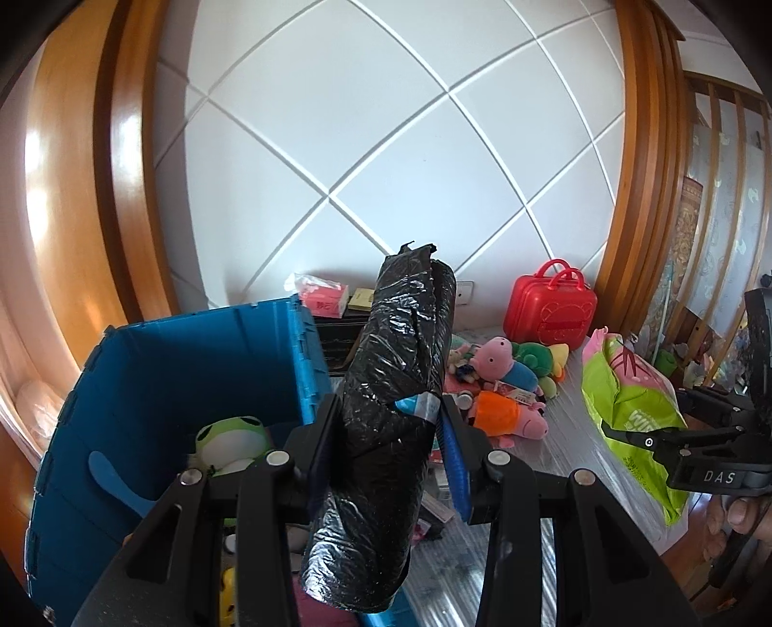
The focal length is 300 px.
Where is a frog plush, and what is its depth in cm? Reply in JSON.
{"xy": [232, 439], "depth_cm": 38.6}
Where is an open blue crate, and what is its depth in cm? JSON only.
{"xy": [159, 357], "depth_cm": 43.9}
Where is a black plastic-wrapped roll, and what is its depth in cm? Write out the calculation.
Location: (391, 386)
Endpoints: (337, 417), (434, 436)
Size in the image = sqrt((434 - 337)**2 + (436 - 417)**2) = 99 px
Real size ~ 3.8 cm
Distance = focal length * real size / size in the image = 300 * 3.8 / 99 = 11.5 cm
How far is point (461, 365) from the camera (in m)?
0.687
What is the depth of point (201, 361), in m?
0.476
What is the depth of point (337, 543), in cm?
8.0
